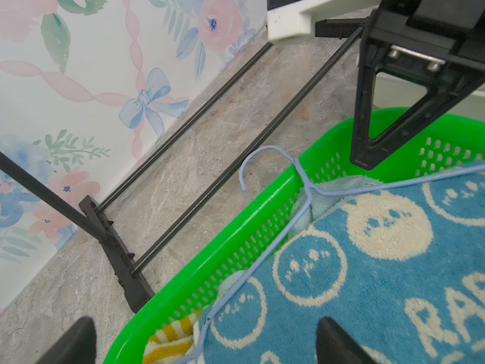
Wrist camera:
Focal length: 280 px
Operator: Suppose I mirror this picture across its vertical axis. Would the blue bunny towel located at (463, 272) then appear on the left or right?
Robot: Left.
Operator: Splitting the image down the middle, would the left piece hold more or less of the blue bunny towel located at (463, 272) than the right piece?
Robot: Less.
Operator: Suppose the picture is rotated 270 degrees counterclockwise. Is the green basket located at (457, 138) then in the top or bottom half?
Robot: Bottom.
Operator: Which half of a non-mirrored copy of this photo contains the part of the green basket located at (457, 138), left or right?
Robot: Right.
